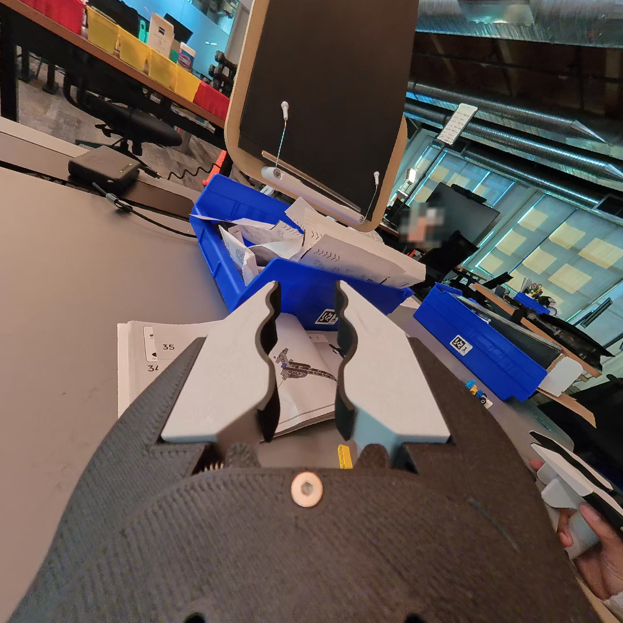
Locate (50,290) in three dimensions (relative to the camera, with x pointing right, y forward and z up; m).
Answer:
(-0.213, 0.213, 0.017)

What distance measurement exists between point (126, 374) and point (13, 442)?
0.063 m

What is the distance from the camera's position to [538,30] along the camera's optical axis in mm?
2230

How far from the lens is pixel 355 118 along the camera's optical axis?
44.6cm

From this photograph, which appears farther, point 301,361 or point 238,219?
point 238,219

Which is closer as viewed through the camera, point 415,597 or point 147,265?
point 415,597

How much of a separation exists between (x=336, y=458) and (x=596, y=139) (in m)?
5.538

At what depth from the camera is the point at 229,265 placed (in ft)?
0.953

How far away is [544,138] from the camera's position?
4.314 meters

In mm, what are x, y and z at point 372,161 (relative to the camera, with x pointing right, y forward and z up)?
(114, 489, 281)

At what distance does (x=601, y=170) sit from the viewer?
386.6 cm

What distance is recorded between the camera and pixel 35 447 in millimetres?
140

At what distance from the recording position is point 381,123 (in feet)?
1.582

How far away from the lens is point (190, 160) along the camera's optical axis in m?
3.390

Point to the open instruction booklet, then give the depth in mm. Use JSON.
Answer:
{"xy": [303, 374], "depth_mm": 255}

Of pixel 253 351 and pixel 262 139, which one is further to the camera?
pixel 262 139

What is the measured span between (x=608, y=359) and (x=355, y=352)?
7133mm

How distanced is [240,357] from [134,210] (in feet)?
1.328
